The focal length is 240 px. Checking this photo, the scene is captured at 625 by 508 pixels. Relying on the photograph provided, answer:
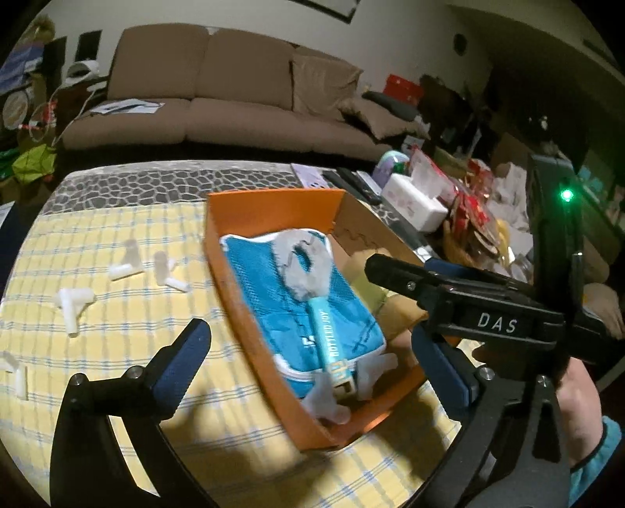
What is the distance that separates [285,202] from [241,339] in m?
0.209

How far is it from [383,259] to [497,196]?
4.882 feet

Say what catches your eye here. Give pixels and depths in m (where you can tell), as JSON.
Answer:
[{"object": "teal handle", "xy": [324, 335], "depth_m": 0.260}, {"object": "orange cardboard box", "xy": [274, 203], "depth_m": 0.346}, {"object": "blue mesh pouch", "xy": [266, 289]}]

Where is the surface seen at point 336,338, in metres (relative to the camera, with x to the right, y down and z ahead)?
(0.029, 0.098, 0.262)

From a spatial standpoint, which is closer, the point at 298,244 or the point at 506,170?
the point at 298,244

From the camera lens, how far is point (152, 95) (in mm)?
952

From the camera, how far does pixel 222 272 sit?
244mm

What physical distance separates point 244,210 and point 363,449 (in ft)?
1.097

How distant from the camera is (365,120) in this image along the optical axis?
1.324 m

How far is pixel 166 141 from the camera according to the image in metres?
0.782

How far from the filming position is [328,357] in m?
0.245

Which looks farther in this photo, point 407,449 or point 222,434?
point 407,449

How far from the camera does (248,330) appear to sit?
197 millimetres

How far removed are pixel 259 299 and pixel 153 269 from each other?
15.4 centimetres

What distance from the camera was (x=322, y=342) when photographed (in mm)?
256

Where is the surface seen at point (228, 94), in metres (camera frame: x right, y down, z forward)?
(-0.501, -0.961, 1.183)

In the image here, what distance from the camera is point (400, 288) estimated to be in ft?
0.450

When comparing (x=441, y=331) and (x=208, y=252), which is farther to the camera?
(x=208, y=252)
